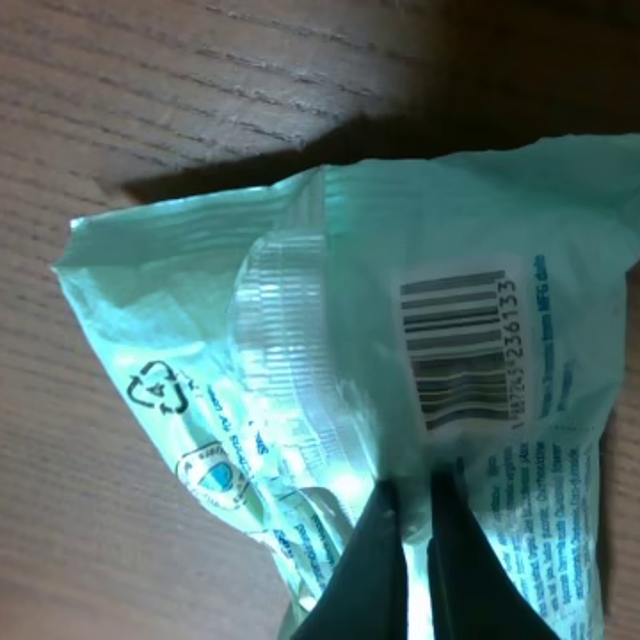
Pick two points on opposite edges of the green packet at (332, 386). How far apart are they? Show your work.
True span ≈ 7.8 cm
Opposite edges: (116, 386), (619, 386)
Apparent span = 619 − 116 = 503 px
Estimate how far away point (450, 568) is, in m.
0.067
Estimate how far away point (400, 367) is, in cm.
8.0
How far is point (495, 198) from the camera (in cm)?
7.6
